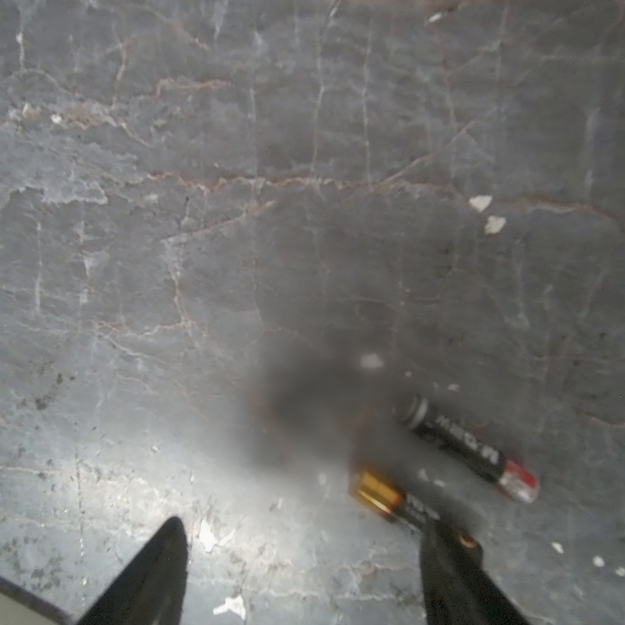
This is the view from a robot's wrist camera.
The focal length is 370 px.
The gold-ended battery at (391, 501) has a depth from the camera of 12 cm.
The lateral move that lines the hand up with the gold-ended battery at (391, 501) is 3 cm to the right.
